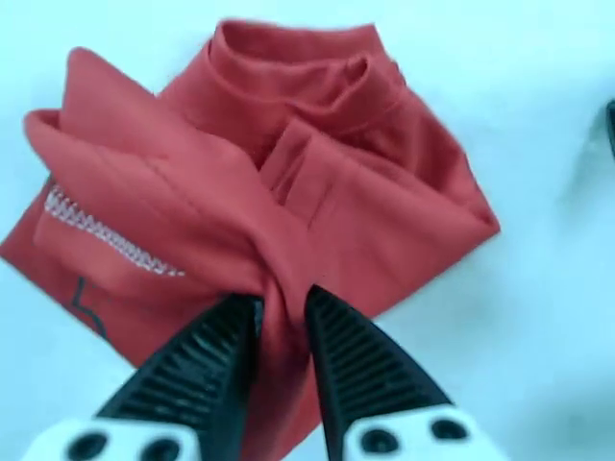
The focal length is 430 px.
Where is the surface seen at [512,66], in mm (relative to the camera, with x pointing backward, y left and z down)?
(-170, -80, -64)

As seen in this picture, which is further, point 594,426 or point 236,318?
point 594,426

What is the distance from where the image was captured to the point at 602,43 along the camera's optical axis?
6.55 inches

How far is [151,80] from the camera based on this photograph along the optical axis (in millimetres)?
178

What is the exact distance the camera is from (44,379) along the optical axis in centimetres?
21.8

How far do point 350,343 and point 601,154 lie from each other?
14.6 centimetres

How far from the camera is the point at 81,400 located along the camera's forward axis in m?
0.221

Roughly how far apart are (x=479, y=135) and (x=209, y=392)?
0.146 meters

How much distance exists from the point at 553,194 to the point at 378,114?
8.3 cm

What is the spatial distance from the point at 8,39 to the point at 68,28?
2.6 centimetres

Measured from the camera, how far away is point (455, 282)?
7.73 inches

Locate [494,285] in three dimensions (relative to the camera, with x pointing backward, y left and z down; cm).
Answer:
(-19.6, -8.4, 2.5)

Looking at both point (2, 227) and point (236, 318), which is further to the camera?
point (2, 227)

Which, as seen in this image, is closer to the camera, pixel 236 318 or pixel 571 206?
pixel 236 318

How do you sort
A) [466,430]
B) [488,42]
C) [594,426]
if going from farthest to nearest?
[594,426] > [488,42] > [466,430]

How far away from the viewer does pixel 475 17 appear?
166 millimetres

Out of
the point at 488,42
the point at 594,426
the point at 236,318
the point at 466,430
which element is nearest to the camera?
the point at 466,430

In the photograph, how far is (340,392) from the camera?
0.285 ft

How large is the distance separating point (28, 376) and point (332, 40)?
0.709 feet

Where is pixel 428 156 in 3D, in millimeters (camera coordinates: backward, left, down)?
(-178, -50, -31)

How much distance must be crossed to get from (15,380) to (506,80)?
26.7cm

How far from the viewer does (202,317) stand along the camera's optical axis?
108mm

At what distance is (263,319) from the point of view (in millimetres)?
121
